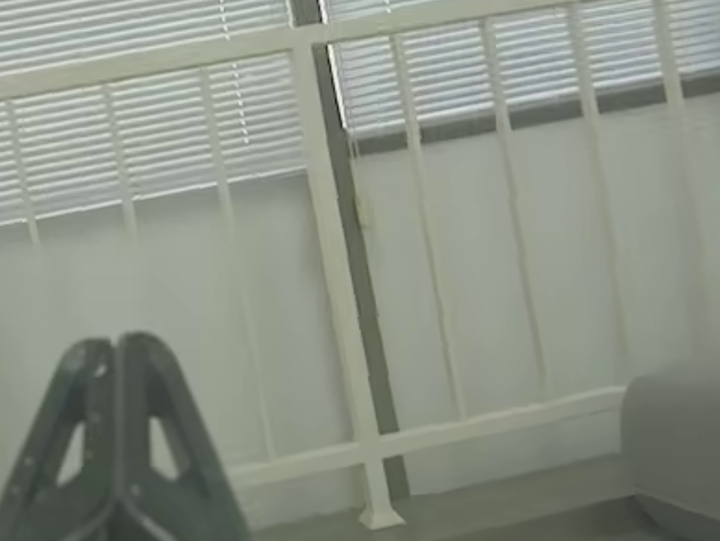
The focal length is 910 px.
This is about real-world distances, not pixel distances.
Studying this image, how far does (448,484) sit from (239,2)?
3.682ft

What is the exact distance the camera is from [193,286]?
192.8 centimetres

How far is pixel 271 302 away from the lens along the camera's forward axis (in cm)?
197.5

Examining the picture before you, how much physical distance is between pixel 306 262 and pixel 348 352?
0.219m

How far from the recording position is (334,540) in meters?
1.983

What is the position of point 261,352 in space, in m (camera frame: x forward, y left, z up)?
(1.984, 0.215, -0.179)

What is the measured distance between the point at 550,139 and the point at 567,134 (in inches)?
1.40

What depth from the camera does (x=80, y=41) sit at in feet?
5.761

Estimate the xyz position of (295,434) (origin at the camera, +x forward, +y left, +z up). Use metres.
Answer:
(2.027, 0.146, -0.363)

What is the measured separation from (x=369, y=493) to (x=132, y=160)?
2.911 ft

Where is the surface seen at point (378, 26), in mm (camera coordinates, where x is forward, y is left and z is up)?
(1912, -27, 490)

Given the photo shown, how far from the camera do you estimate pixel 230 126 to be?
6.199ft

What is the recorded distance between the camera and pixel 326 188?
6.390 feet

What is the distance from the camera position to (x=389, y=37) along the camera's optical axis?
1.941m

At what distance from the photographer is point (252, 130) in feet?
6.242

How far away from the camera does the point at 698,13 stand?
208.2cm

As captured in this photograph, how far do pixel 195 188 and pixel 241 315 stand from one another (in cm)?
29.4

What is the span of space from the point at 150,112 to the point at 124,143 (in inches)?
3.29
